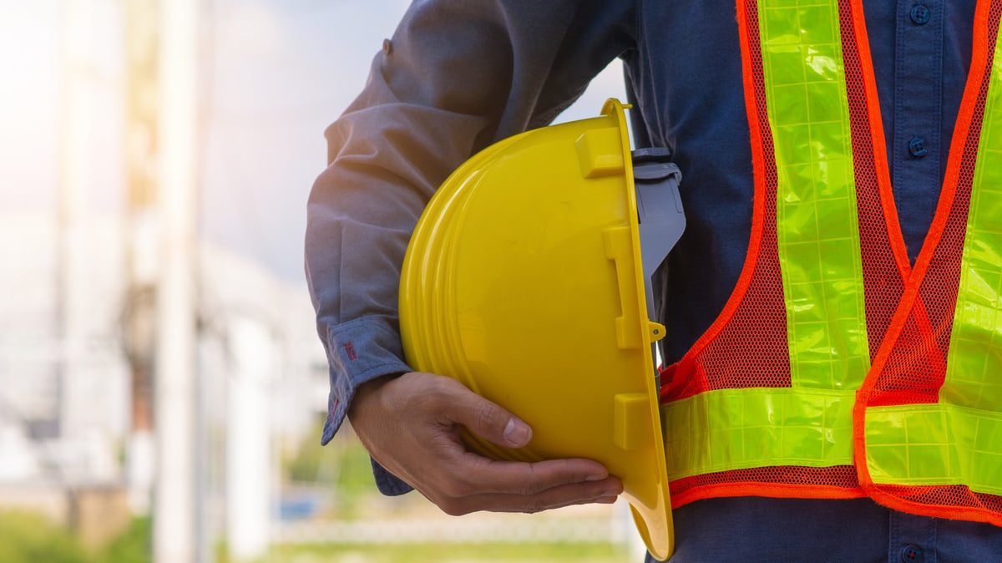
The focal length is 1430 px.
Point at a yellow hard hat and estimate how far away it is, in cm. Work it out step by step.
Position in the image: (552, 296)
Endpoints: (516, 136), (656, 557)
Span in pixels = sqrt((656 - 516)^2 + (557 - 136)^2) = 444 px
Real span ≈ 26.5 cm
Depth = focal length * real span / span in pixels = 1430 * 26.5 / 444 = 85.3 cm
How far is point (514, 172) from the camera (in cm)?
87.7
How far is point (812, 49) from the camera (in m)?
0.842
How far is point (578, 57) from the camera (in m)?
1.008
